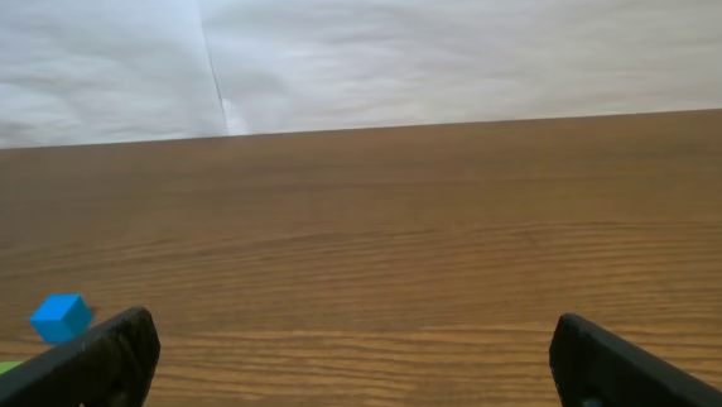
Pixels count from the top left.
1. For this image, determine the depth of the spot at x=259, y=297. Roughly is fine. Answer in a sentence.
The spot at x=259, y=297 lies at roughly 0.34 m from the camera.
2. Could you estimate how far the spot at x=399, y=1 is from the camera? Roughly is fine. Answer in a sentence.
The distance between the lens and the spot at x=399, y=1 is 0.53 m.
3. Compare the depth of the spot at x=220, y=372 and the spot at x=336, y=19. Which is farther? Answer in a sentence.
Between the spot at x=220, y=372 and the spot at x=336, y=19, the one lying at greater depth is the spot at x=336, y=19.
4. What depth would a depth sensor at the camera report for the spot at x=256, y=99? Roughly is fine. Answer in a sentence.
The spot at x=256, y=99 sits 0.61 m from the camera.
